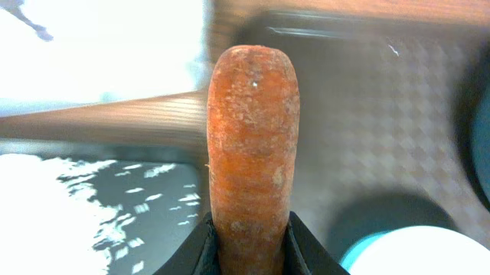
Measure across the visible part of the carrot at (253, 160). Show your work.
Actual size ~ 2.5 cm
Endpoints: (210, 160), (294, 160)
Apparent size = 294 - 210 = 84 px
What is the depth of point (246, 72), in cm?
6.3
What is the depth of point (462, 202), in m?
0.210
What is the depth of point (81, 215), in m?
0.209
